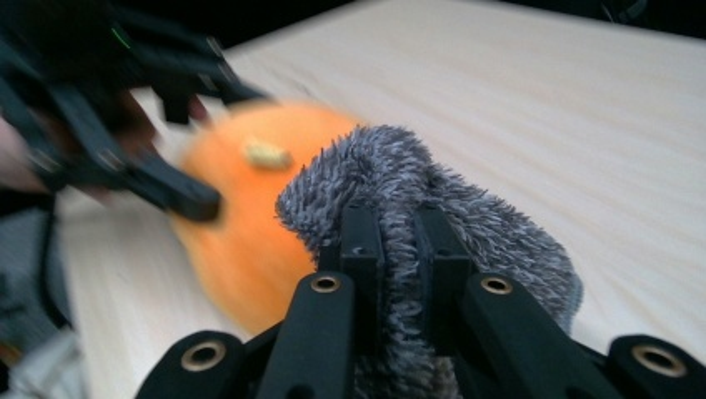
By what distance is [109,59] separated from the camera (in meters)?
0.173

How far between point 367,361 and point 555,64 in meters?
0.413

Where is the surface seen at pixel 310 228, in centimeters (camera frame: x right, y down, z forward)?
(-1.2, 0.8, 10.1)

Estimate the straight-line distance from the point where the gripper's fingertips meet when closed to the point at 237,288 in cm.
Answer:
5.7

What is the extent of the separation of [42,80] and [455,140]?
0.269 m

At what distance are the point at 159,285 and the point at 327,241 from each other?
0.190 m

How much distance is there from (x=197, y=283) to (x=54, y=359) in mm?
170

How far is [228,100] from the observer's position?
197 mm

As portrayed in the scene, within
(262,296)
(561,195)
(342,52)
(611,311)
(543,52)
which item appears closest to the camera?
(262,296)

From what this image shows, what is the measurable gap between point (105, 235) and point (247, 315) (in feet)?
0.709

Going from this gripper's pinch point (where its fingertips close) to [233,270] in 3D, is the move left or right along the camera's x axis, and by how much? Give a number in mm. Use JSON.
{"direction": "left", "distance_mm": 51}

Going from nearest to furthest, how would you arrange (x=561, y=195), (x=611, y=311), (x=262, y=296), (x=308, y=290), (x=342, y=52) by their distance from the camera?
1. (x=308, y=290)
2. (x=262, y=296)
3. (x=611, y=311)
4. (x=561, y=195)
5. (x=342, y=52)

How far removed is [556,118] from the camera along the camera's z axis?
312mm

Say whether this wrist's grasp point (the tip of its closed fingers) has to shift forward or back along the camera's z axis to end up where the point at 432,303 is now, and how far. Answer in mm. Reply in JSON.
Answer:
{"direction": "back", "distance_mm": 39}

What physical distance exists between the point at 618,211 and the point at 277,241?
0.227 meters

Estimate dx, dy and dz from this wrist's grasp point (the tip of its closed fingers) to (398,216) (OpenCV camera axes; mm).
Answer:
(3, -2, -20)

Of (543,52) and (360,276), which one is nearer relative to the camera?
(360,276)

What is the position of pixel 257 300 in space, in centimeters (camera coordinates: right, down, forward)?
(-3.2, 3.4, 12.2)

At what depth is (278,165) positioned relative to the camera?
14.4 cm

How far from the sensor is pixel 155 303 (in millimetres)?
227

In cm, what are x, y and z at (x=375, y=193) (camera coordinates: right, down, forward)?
(0.6, -0.2, 10.1)

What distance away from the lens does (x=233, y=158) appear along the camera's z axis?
0.156 meters

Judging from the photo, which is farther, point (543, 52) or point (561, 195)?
point (543, 52)

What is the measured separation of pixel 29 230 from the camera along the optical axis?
136.4cm

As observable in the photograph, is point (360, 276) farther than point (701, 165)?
No

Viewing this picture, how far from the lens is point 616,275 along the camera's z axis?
202mm

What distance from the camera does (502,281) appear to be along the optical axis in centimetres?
6.8
